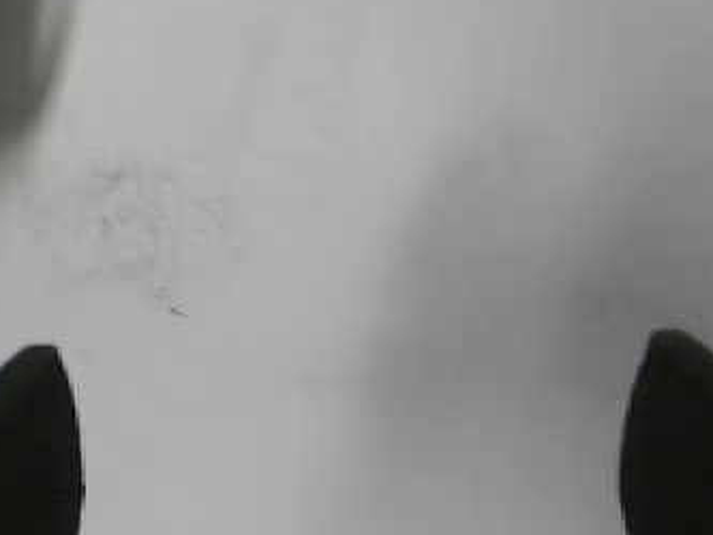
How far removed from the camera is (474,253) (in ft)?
1.005

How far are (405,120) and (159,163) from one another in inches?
2.82

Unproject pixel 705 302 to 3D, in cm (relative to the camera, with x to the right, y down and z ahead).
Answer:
(10.2, 1.0, 30.9)

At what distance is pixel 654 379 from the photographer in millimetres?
110

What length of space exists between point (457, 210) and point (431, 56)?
4.5 centimetres

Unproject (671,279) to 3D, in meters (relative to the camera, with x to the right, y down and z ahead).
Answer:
(0.092, 0.003, 0.308)

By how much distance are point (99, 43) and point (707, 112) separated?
17.4 centimetres

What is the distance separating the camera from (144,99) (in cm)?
29.7

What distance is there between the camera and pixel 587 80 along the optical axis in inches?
11.65

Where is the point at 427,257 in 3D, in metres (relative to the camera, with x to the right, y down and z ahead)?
(0.021, -0.003, 0.307)

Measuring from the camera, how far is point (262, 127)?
299 mm

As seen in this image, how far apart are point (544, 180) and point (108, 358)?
13.8cm

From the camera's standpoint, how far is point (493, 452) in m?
0.319

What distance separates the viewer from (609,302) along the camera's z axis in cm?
30.9

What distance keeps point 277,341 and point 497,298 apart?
0.066 metres

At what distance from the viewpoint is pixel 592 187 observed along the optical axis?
30.2 centimetres

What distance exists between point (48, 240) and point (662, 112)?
0.180 metres

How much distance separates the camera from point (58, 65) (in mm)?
295
